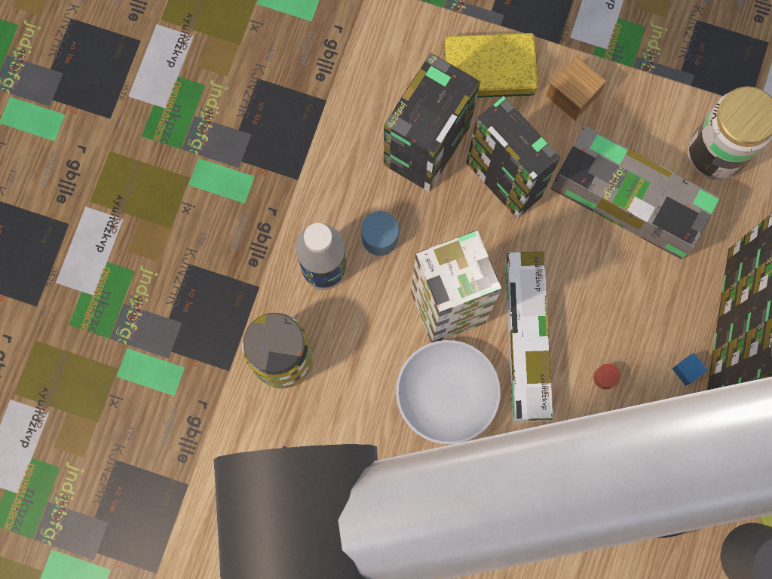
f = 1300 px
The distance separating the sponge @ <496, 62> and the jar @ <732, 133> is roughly thirty centimetres.
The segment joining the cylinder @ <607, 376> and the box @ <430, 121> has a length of thirty-seven centimetres.
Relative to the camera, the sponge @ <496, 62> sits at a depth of one hundred fifty-nine centimetres.
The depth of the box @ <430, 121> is one hundred forty-four centimetres.
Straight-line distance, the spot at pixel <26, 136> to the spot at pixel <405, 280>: one hundred ten centimetres.
